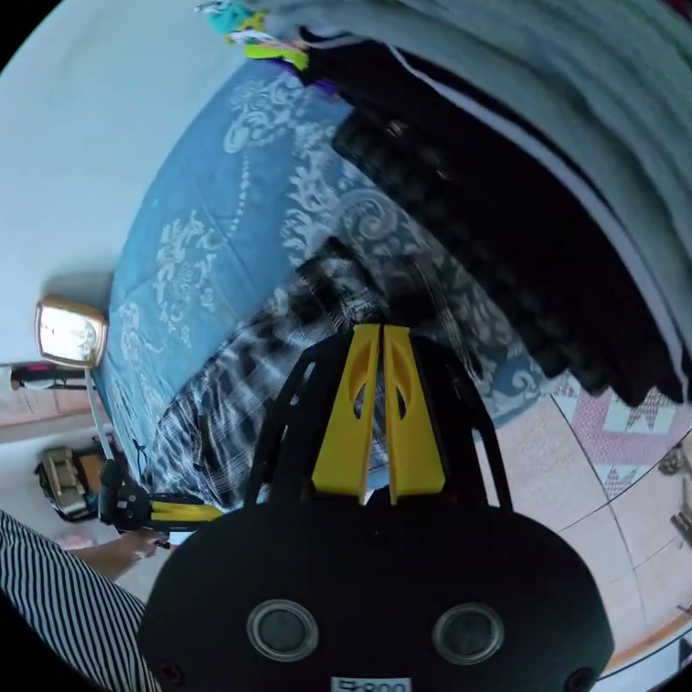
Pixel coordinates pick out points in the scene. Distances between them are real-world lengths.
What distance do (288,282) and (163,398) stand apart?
0.443m

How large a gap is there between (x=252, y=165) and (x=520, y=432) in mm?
848

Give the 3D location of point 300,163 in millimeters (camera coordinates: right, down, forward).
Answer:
(-64, -230, 275)

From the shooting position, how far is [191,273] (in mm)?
400

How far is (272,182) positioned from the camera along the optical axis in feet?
0.979

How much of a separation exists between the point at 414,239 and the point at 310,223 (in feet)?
0.408

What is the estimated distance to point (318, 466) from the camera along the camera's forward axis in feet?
0.212

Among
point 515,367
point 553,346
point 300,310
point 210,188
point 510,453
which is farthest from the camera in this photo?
point 510,453

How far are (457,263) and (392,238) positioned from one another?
0.067m

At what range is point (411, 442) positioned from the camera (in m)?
0.069

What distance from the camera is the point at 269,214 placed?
0.303m

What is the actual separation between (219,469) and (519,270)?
19.69 inches

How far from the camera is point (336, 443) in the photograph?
0.229 ft

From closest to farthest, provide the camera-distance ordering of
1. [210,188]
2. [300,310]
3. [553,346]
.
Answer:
[553,346] → [300,310] → [210,188]

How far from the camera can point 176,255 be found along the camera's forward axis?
1.400 feet

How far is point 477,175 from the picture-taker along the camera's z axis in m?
0.103

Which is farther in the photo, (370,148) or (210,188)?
(210,188)

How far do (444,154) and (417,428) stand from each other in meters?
0.138

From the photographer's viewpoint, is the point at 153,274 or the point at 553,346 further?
the point at 153,274

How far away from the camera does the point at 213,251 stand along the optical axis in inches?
14.38

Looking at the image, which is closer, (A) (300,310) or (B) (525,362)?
(B) (525,362)

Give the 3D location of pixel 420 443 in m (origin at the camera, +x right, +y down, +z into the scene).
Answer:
(0.021, 0.028, 0.068)

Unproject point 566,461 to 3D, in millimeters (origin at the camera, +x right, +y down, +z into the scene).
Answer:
(617, 342, 518)
